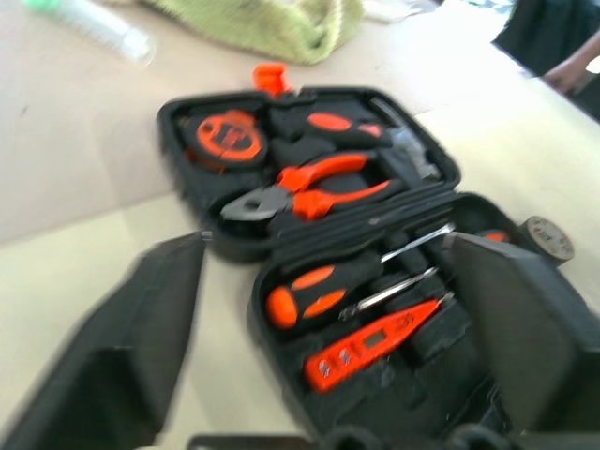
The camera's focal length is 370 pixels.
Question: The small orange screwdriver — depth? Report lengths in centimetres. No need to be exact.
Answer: 20 centimetres

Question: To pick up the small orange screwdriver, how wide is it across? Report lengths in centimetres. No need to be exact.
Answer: 2 centimetres

